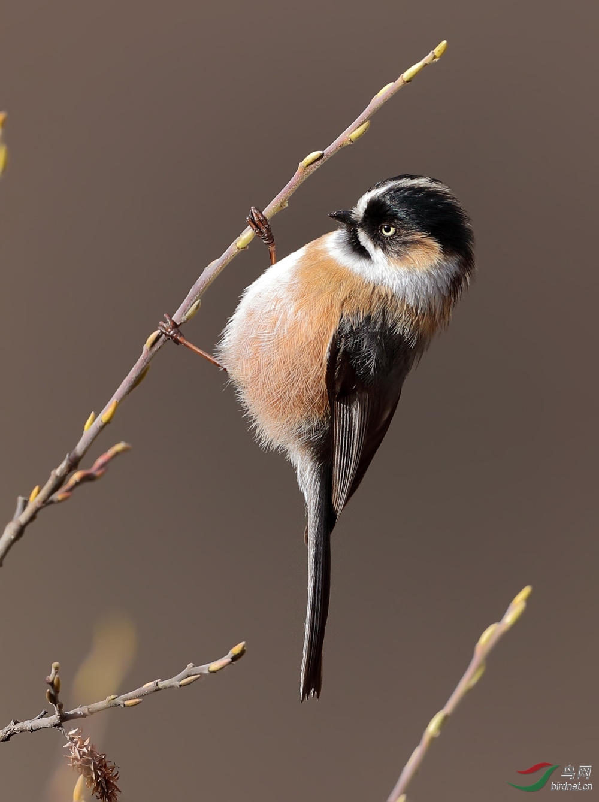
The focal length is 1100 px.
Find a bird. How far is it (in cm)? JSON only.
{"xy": [342, 350], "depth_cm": 21.6}
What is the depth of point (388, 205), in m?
0.20
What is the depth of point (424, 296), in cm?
21.5
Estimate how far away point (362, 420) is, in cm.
21.8
